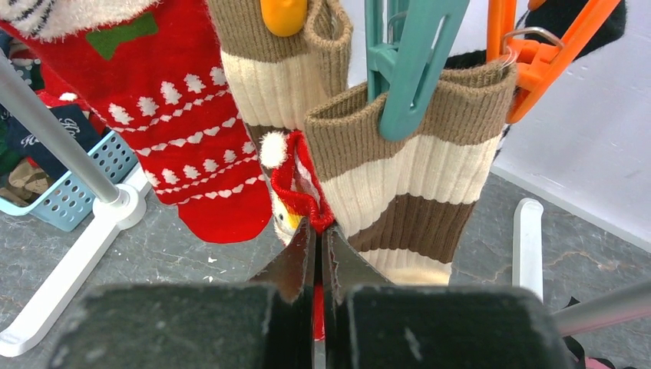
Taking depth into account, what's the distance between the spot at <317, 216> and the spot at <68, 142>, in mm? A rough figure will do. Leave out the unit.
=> 322
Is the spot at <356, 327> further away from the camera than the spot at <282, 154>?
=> Nope
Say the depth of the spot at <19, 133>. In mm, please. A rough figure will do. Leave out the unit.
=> 421
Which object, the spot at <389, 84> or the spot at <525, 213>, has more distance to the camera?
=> spot at <525, 213>
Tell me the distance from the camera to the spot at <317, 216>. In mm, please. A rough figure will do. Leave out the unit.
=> 128
